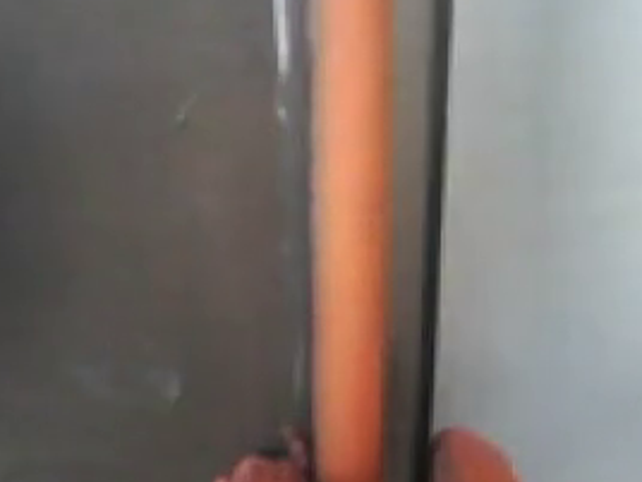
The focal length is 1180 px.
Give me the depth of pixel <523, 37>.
0.128 meters
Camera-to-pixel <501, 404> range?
0.145 meters
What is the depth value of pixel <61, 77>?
0.124 meters
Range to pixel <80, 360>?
0.136 meters
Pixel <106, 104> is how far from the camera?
0.125 meters
